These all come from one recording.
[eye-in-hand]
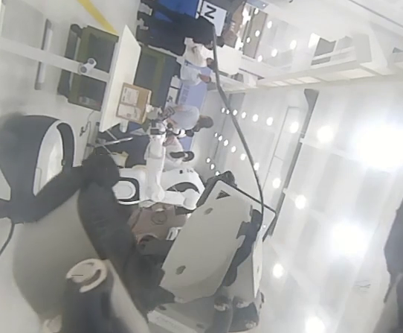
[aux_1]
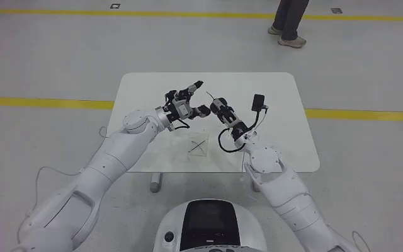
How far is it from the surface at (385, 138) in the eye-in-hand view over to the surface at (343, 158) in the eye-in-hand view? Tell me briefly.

Just about 2.6 ft.

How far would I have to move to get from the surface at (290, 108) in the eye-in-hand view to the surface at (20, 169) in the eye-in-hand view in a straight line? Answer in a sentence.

The distance is about 19.4 ft.

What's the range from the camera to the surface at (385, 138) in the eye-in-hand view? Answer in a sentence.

It's about 16.5 ft away.

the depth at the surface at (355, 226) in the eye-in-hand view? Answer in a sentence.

The camera is 16.2 ft from the surface at (355, 226) in the eye-in-hand view.

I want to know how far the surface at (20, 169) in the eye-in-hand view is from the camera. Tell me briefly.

Close to 7.4 ft.

